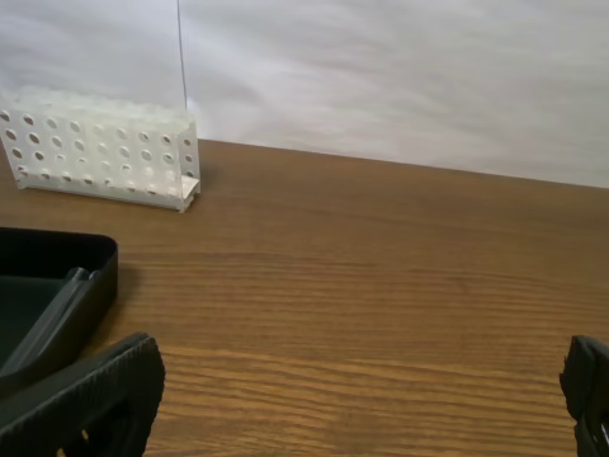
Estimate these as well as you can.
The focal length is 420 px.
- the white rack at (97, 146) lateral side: left
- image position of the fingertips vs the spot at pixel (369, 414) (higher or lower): higher
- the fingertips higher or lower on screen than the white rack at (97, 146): lower
